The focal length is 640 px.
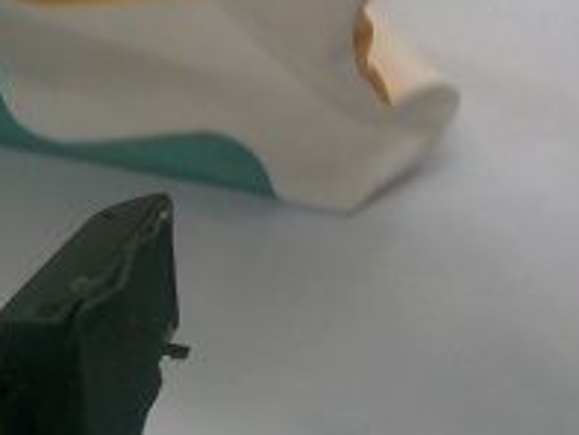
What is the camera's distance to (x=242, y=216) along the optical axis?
21.8 cm

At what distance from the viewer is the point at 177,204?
0.738 ft

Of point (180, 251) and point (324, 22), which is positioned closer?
point (324, 22)

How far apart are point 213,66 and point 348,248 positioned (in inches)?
2.84

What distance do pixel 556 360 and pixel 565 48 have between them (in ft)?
0.459

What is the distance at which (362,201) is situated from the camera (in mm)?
210

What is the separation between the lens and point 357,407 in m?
0.174

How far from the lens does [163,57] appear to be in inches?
8.14

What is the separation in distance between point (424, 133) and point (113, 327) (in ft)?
0.486

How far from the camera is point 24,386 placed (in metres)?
0.071

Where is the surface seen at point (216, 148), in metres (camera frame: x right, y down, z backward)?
(-0.024, -0.023, -0.215)

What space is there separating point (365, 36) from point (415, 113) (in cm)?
3.9

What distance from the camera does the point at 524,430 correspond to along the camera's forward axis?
164 millimetres

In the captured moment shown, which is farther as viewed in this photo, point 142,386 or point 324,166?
point 324,166

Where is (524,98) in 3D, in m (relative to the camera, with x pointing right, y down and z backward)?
(0.090, -0.046, -0.237)

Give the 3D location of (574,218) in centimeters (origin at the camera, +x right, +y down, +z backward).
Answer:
(9.2, 0.0, -20.0)

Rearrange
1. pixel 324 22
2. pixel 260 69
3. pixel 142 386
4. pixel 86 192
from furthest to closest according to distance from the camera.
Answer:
pixel 86 192
pixel 260 69
pixel 324 22
pixel 142 386

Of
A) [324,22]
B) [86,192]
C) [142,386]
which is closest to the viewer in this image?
[142,386]

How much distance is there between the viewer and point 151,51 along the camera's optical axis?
8.14 inches

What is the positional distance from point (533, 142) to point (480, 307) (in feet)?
0.235

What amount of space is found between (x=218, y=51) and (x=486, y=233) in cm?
10.2

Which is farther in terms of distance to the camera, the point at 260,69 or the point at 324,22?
the point at 260,69

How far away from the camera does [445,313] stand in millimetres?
186
